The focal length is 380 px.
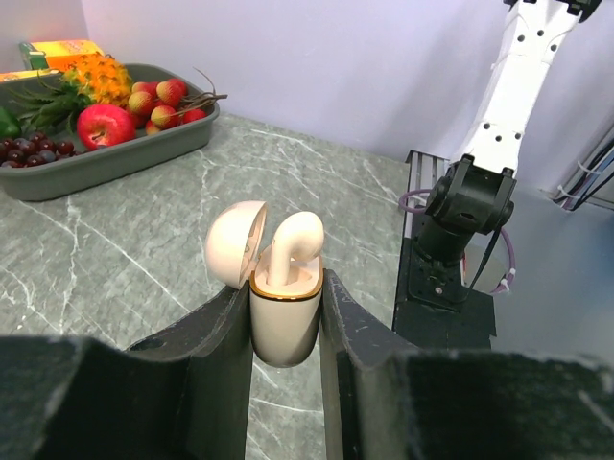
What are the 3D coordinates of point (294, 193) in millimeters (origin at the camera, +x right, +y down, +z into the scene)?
(-18, -62, 594)

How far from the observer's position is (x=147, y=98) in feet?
1.962

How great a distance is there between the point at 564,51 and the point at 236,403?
0.730m

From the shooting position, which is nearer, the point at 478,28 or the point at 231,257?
the point at 231,257

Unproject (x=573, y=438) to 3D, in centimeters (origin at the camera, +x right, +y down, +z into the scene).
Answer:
(2.1, 1.6, 3.0)

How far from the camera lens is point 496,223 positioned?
417 millimetres

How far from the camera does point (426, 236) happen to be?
502 millimetres

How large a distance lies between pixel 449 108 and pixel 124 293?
0.613m

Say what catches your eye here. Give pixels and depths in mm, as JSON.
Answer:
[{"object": "charging case", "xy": [284, 331], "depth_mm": 110}, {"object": "lid", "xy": [236, 245], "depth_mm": 106}, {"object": "seated earbud", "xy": [292, 247], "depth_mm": 112}]

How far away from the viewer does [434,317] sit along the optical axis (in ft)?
1.480

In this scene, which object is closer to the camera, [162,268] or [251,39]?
[162,268]

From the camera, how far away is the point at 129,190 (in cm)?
53.5

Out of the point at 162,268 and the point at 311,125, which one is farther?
the point at 311,125

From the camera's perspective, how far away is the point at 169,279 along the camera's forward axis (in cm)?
43.3

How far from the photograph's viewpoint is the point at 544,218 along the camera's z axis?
0.656m

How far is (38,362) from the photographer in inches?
1.32

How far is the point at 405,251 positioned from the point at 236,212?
44.5 cm

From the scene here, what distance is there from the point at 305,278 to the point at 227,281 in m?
0.023
